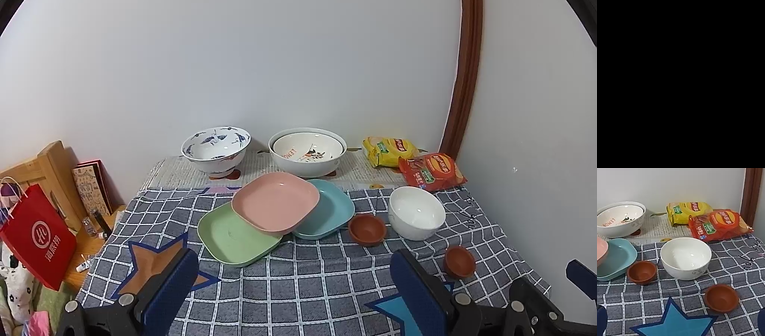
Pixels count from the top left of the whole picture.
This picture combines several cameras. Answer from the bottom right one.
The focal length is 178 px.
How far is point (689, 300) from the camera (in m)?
0.385
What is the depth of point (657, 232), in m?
0.599
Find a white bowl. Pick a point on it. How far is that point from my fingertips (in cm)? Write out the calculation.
Where the fingertips would meet: pixel (684, 305), depth ≈ 12.9 cm
White bowl: pixel (686, 257), depth ≈ 46.8 cm
Ahead = object depth - fingertip depth = 46.8 - 12.9 = 33.9 cm
Right of the fingertips ≈ 0.7 cm
Down from the fingertips ≈ -3.5 cm
Straight-line distance = √(ahead² + right² + down²) = √(33.9² + 0.7² + (-3.5)²) = 34.1 cm
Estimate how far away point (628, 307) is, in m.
0.365
